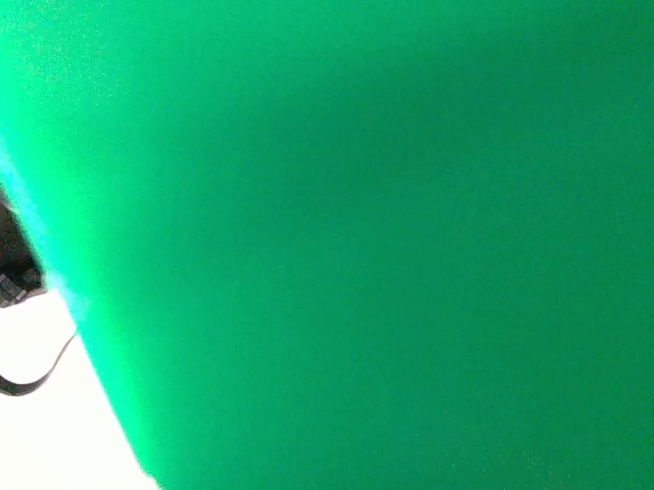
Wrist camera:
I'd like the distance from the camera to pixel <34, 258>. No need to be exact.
approx. 14 centimetres
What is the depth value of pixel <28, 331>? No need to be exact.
approx. 46 centimetres
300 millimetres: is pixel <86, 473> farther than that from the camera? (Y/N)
Y
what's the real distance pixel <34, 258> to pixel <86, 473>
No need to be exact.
approx. 54 centimetres
